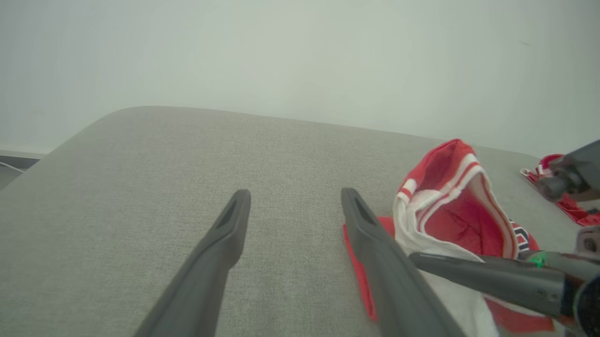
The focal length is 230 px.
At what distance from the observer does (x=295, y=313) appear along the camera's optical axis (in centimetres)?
17.7

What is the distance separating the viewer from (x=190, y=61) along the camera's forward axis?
0.559m

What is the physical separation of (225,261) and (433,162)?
15.2 cm

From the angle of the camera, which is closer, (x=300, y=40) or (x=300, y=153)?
(x=300, y=153)

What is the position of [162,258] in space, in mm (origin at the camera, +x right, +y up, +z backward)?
(-117, -67, -191)

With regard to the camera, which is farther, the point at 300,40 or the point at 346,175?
the point at 300,40

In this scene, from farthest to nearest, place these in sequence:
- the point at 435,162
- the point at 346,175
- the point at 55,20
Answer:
the point at 55,20, the point at 346,175, the point at 435,162

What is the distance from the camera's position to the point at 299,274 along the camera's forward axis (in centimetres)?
20.1

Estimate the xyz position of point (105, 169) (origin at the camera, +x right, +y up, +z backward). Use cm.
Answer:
(-23.1, 1.1, -26.3)

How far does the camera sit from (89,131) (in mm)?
324

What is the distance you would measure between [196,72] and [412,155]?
544 mm

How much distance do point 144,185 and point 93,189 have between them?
51 millimetres

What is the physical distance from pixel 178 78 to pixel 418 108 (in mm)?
655

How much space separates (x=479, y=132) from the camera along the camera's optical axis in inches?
27.11

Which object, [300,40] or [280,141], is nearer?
[280,141]

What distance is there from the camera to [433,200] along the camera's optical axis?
155 mm

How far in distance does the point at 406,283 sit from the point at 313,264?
157 millimetres

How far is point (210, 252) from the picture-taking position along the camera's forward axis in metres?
0.070

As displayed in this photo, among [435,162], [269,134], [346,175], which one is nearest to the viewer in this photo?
[435,162]

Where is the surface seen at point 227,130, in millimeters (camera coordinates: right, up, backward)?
(-120, 79, -373)

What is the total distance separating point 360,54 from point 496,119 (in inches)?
18.34

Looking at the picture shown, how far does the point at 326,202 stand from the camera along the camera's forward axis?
0.271 meters

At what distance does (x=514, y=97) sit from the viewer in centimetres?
62.3
